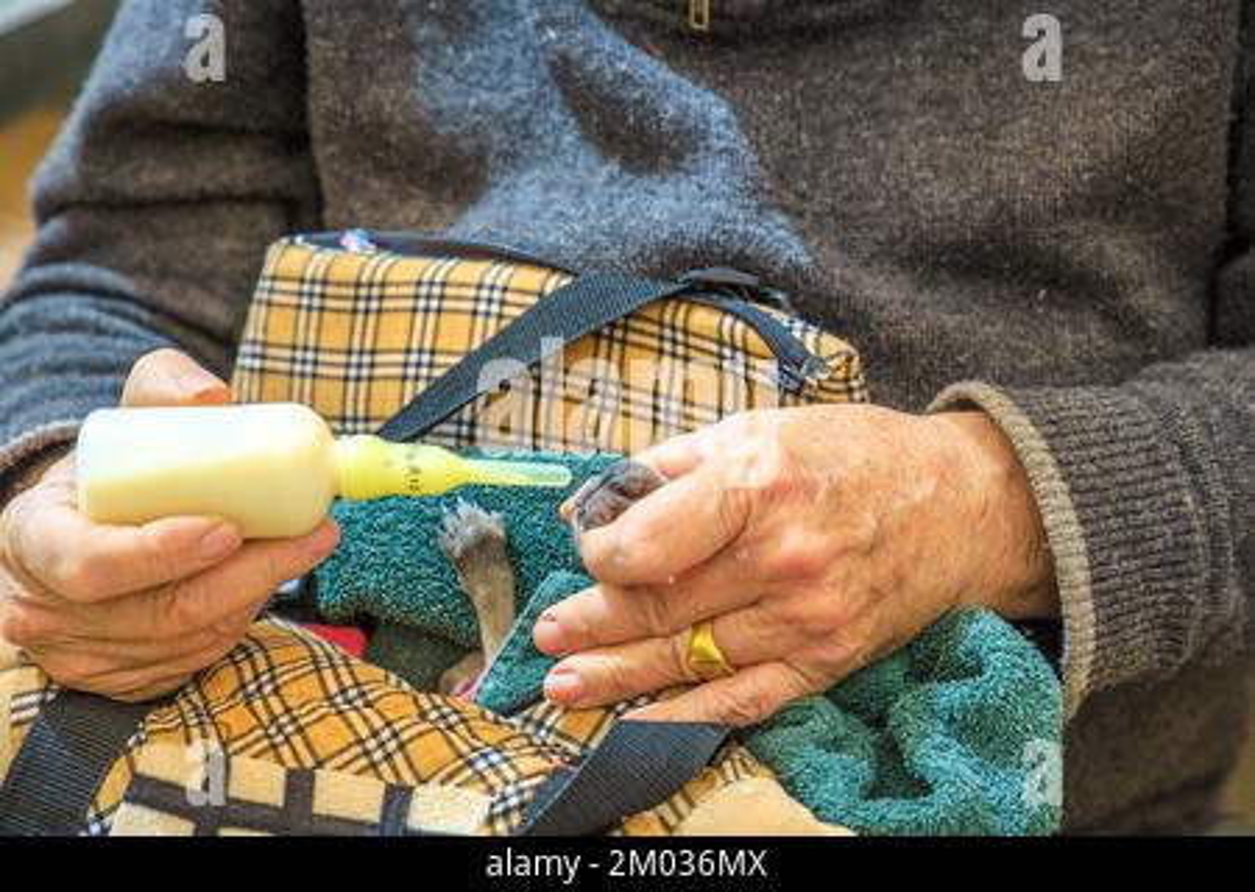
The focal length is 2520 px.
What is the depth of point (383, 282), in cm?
91.9
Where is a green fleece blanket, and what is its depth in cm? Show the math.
Position in the image: (821, 751)
Edges: (336, 556), (1055, 773)
Apparent span = sqrt((1055 - 336)^2 + (773 - 556)^2) = 751 px
True span: about 24.5 cm
Depth = focal length * true span / apparent span = 2520 * 24.5 / 751 = 82.2 cm
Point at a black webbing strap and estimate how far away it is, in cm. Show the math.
Position in the image: (528, 344)
Edges: (380, 430), (681, 282)
Apparent span = sqrt((681 - 380)^2 + (430 - 282)^2) = 335 px
True span: about 11.8 cm
Depth = focal length * true span / apparent span = 2520 * 11.8 / 335 = 88.8 cm
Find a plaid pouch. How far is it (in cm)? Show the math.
Position in the image: (564, 400)
Edges: (246, 327), (860, 377)
Apparent span = sqrt((860 - 246)^2 + (377 - 327)^2) = 616 px
True span: about 21.9 cm
Depth = focal length * true span / apparent span = 2520 * 21.9 / 616 = 89.6 cm
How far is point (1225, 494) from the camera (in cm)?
89.0
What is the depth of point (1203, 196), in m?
0.96
